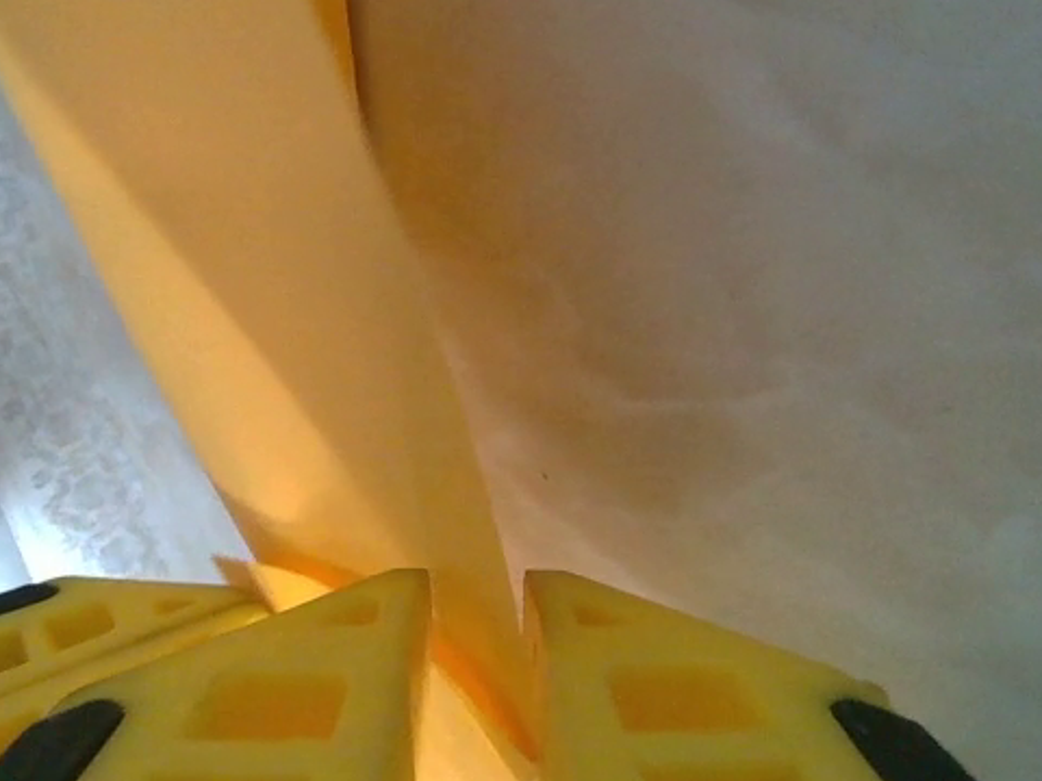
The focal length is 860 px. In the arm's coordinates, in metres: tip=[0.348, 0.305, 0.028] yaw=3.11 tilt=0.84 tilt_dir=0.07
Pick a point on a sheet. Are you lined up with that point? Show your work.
Sheet: pixel (172, 152)
Going straight down, the gripper lands at: (479, 611)
Error right in the image: about -0.069 m
Error up in the image: about 0.033 m
Image right, in the arm's axes = (cos(yaw), sin(yaw)) = (cos(3.11), sin(3.11)) = (-1.000, 0.032)
Image up, in the arm's axes = (-sin(yaw), cos(yaw)) = (-0.032, -1.000)
Move = error right * image right + error up * image up = -0.069 * (-1.000, 0.032) + 0.033 * (-0.032, -1.000) = (0.068, -0.035) m
Goal = tip + move = (0.348, 0.305) + (0.068, -0.035) = (0.416, 0.270) m
Distance to move = sqrt(0.068^2 + (-0.035)^2) = 0.076 m
Lined up (within 0.02 m)? 0.076 >= 0.02, so no
